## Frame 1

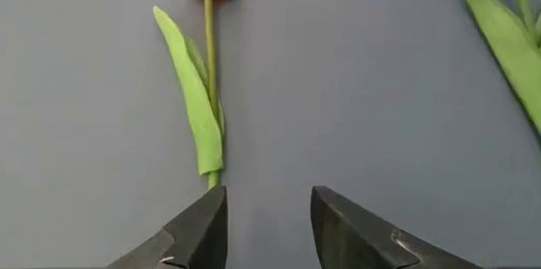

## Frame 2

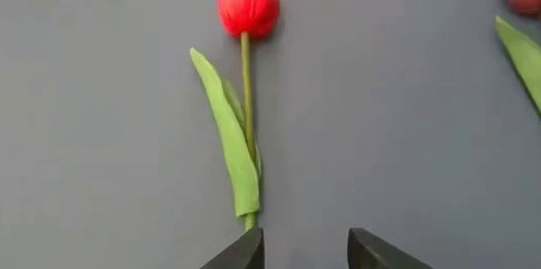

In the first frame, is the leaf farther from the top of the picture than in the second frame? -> no
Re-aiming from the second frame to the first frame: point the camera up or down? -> down
